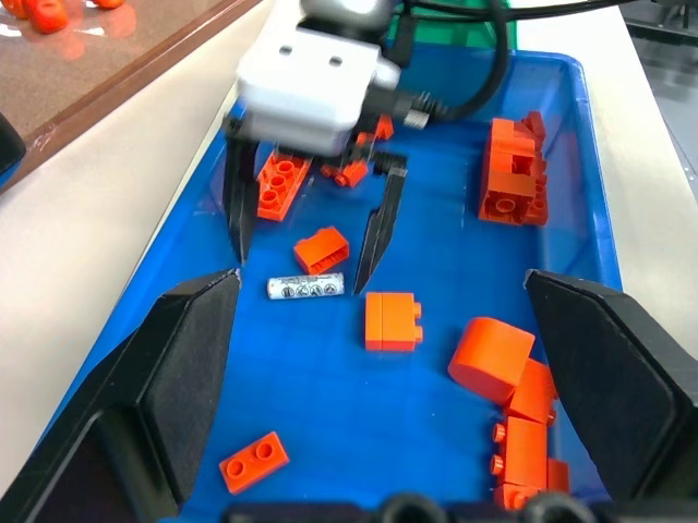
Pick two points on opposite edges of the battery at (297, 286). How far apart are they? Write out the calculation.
True size: about 4.2 cm
Edges: (267, 289), (343, 283)
Size in pixels = sqrt((343 - 267)^2 + (289 - 283)^2) = 76 px
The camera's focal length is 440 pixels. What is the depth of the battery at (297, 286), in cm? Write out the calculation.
Distance = focal length * true size / size in pixels = 440 * 4.2 / 76 = 24.3 cm
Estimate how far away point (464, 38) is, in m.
0.310
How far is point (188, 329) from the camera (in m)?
0.072
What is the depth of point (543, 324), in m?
0.095
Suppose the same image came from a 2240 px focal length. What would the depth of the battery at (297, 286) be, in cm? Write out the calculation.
Distance = focal length * true size / size in pixels = 2240 * 4.2 / 76 = 123.8 cm
